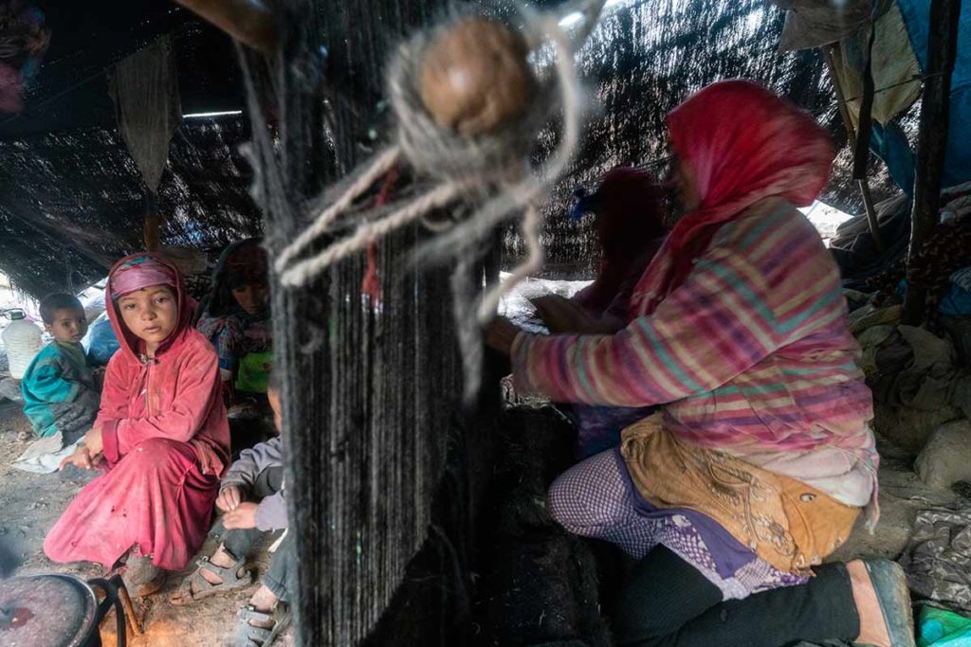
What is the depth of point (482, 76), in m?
0.47
